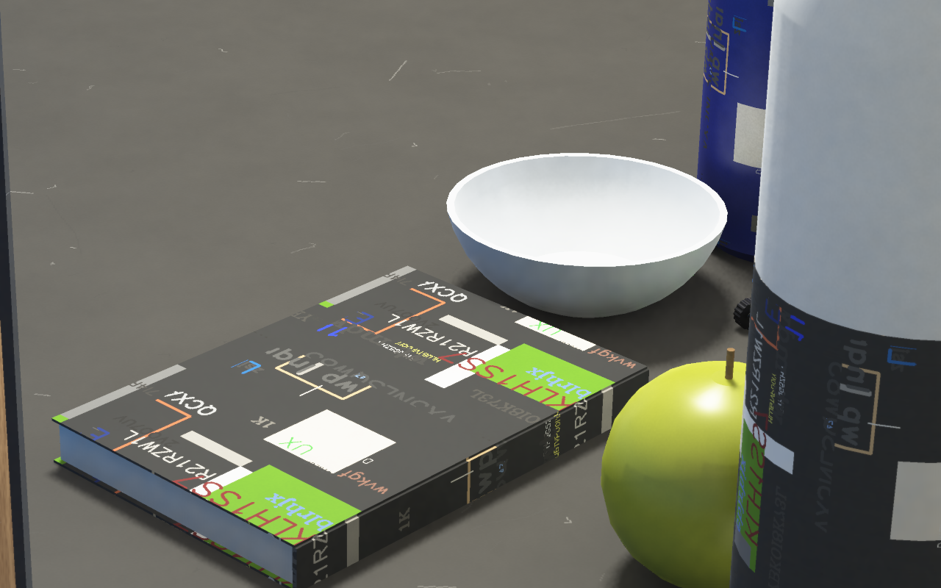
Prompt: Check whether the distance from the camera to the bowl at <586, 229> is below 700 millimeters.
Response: No.

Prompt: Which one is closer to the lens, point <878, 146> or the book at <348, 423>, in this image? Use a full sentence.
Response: From the camera's viewpoint, the closer of point <878, 146> and the book at <348, 423> is point <878, 146>.

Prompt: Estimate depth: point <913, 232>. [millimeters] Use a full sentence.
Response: Point <913, 232> appears at a camera distance of 693 millimeters.

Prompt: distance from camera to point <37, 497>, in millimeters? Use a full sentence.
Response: The range from the camera to point <37, 497> is 928 millimeters.

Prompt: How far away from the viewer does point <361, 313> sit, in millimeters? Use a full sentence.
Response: The estimated depth of point <361, 313> from the camera is 1024 millimeters.

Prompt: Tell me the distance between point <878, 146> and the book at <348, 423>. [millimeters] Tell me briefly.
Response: Straight-line distance, point <878, 146> to the book at <348, 423>: 308 millimeters.

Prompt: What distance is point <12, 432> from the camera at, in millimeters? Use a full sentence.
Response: Looking through the camera, point <12, 432> is about 1989 millimeters away.

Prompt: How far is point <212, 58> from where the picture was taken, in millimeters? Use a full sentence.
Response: Point <212, 58> sits 1316 millimeters from the camera.

